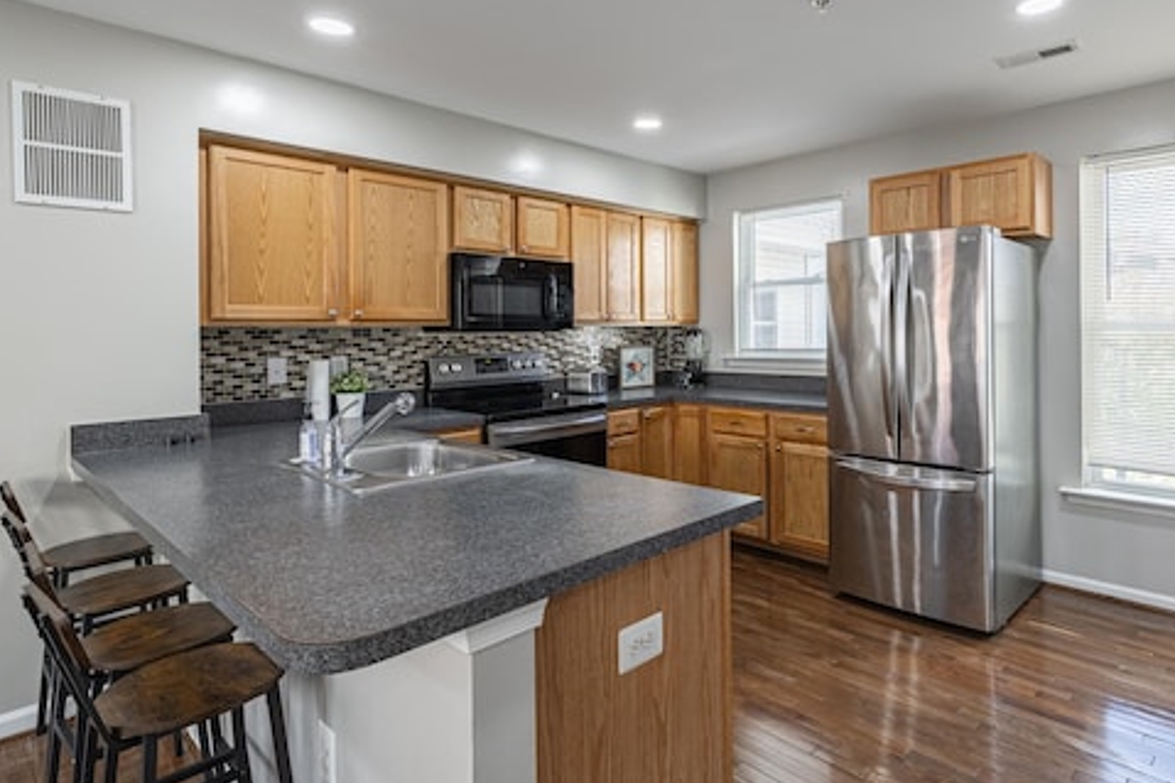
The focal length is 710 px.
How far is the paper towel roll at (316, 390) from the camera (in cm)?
330.7
